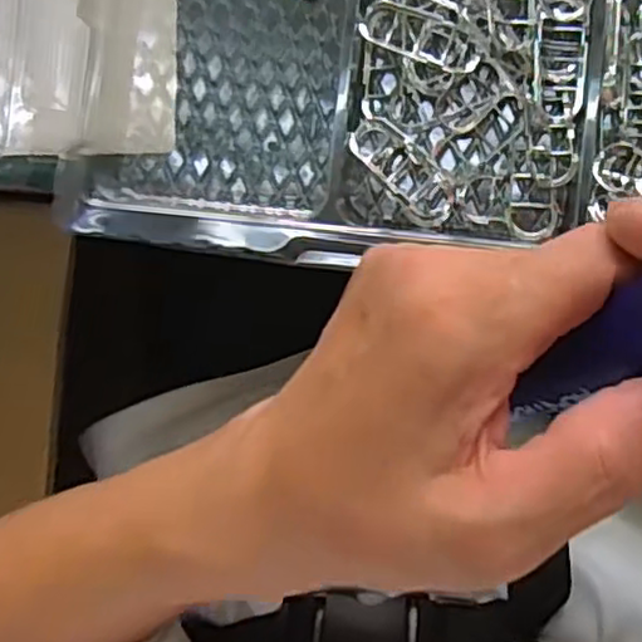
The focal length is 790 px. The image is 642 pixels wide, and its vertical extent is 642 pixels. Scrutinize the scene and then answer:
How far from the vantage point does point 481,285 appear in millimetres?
203

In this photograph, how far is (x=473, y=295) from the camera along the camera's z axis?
202 mm

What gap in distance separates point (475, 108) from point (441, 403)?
171 millimetres

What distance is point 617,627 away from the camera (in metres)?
0.33

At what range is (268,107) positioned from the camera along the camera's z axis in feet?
1.14

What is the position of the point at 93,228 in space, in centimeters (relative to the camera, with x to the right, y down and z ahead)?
(-9.1, -4.1, 33.7)

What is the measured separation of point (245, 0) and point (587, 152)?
16.6cm

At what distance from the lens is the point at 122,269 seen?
57.3 centimetres

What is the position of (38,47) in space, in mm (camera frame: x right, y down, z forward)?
(-126, -125, 354)

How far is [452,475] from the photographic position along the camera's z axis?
20.5cm

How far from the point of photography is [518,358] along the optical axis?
20.2 cm

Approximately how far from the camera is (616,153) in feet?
1.02

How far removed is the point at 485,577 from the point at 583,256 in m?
0.08

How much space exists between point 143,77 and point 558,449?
0.25 meters

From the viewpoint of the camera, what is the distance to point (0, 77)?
372 mm

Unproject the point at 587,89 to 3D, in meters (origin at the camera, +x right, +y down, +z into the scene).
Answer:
(0.110, -0.095, 0.301)
